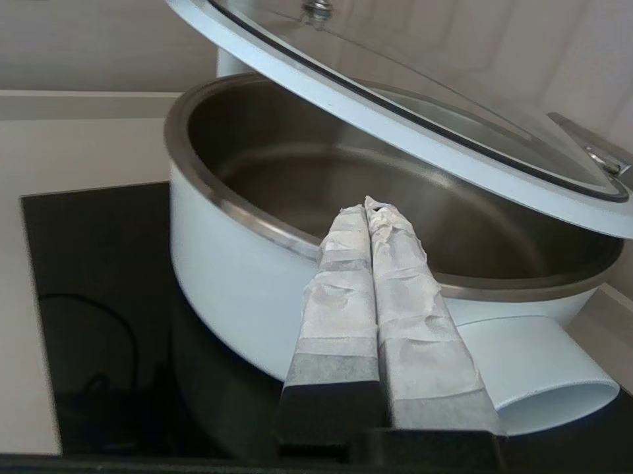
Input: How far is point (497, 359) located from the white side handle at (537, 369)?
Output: Looks like 1.6 centimeters.
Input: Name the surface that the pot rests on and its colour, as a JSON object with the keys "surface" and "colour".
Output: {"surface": "glossy cooktop", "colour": "black"}
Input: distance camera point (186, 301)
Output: Around 30.0 centimeters.
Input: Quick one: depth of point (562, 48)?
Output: Maybe 41.0 centimeters.
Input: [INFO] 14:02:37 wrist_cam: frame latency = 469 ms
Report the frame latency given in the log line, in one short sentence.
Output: The frame latency is 469 ms.
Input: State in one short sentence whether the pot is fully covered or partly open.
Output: The pot is partly open, with its lid tilted.
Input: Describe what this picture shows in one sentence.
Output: A gripper with two fingers wrapped in whitish tape reaches toward a large white pot with a metallic interior and a tilted glass lid.
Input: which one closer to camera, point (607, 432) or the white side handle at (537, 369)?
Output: Should be the white side handle at (537, 369).
